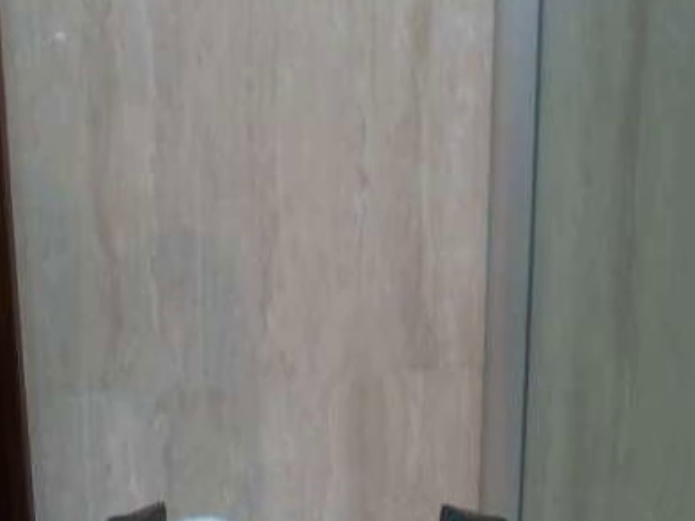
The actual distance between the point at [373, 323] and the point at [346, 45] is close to 0.23 m.
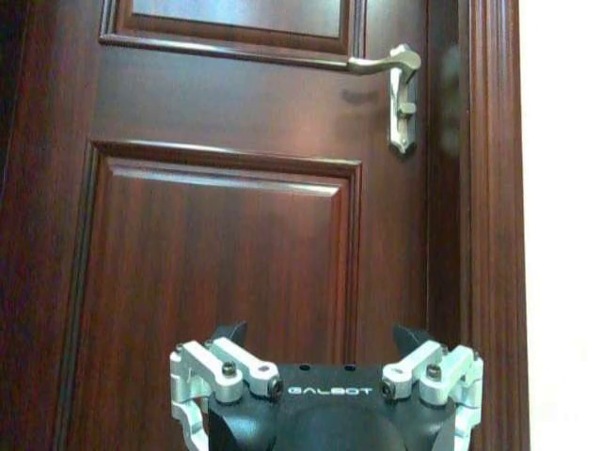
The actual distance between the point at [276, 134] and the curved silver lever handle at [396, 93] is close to 0.21 m.
